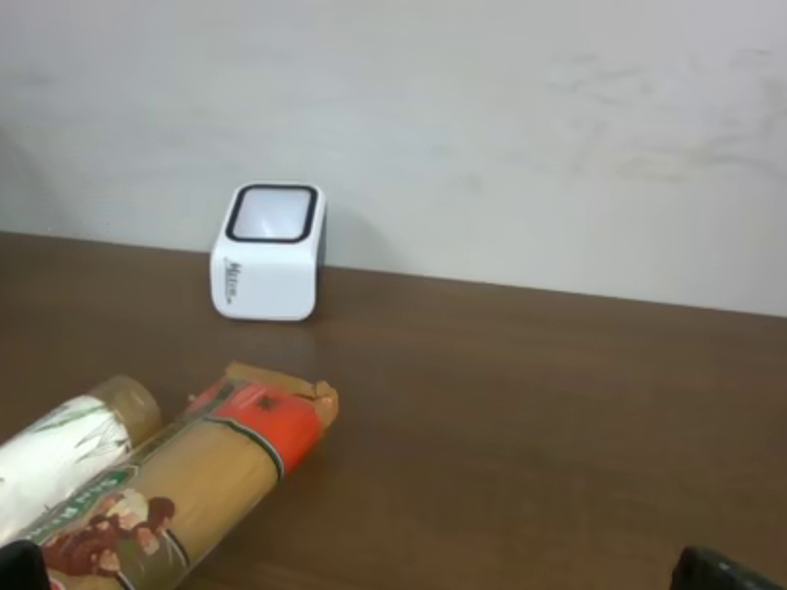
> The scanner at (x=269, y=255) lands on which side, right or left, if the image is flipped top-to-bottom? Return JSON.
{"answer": "left"}
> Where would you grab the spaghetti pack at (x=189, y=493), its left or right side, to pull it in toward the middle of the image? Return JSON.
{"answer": "right"}
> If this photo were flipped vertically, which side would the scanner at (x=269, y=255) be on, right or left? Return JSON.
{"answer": "left"}
